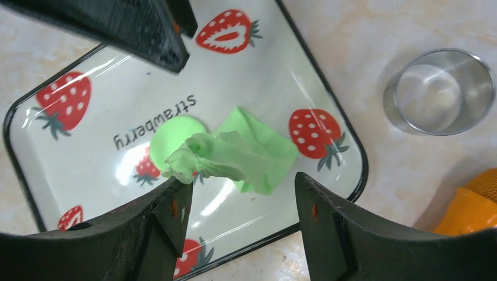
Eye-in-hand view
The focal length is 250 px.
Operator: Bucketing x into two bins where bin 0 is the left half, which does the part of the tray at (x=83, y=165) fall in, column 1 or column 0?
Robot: column 0
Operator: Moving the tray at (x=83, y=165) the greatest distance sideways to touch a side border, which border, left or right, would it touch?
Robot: right
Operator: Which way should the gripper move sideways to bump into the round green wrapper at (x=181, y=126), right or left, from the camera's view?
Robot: left
